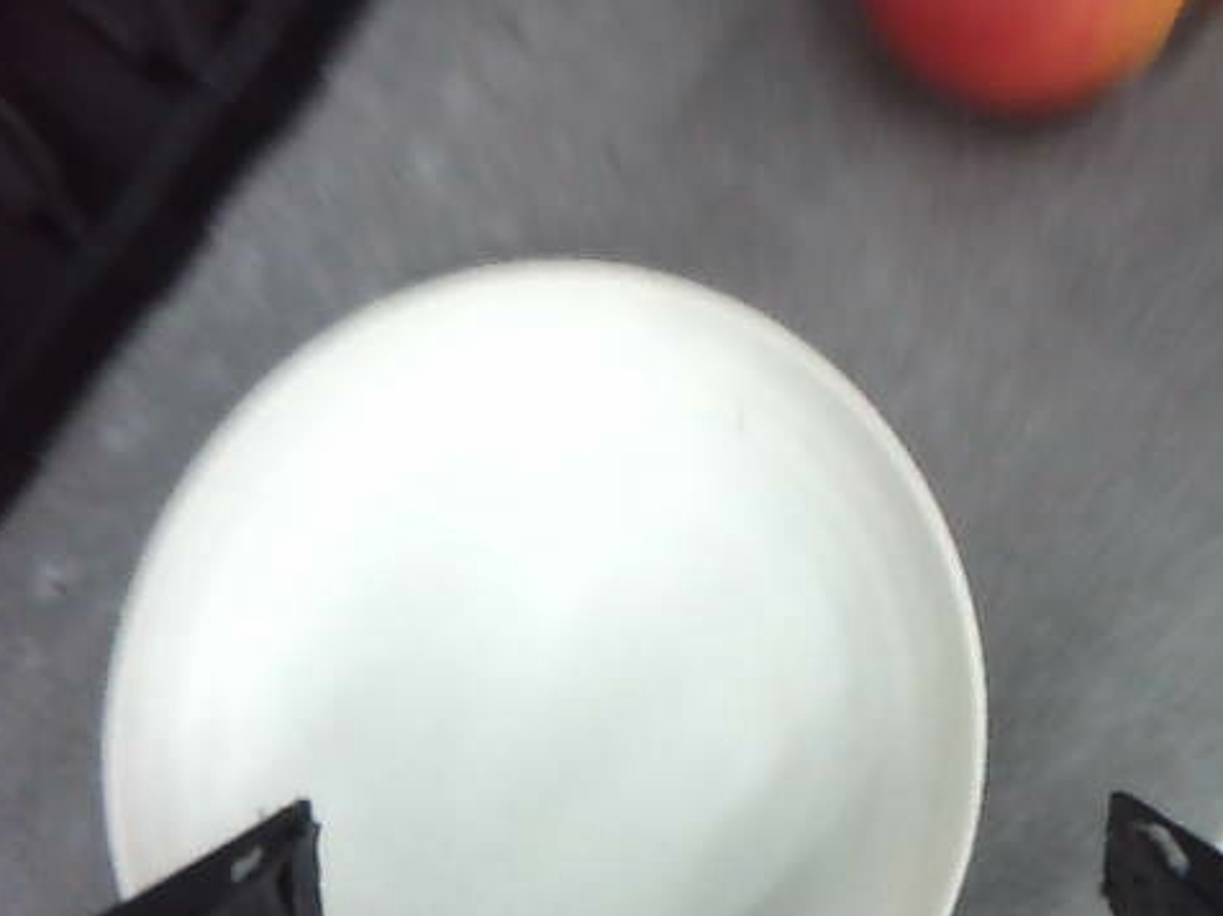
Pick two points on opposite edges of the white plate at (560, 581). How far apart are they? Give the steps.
Real span ~ 20.6 cm
Edge pixels: (108, 715), (980, 715)
Span in pixels = 980 - 108 = 872 px
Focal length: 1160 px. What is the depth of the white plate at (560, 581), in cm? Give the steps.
Depth = focal length * real span / span in pixels = 1160 * 20.6 / 872 = 27.4 cm
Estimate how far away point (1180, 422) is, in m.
0.258
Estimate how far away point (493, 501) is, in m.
0.288
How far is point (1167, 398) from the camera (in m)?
0.259
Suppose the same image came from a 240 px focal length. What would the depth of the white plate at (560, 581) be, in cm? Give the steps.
Depth = focal length * real span / span in pixels = 240 * 20.6 / 872 = 5.7 cm
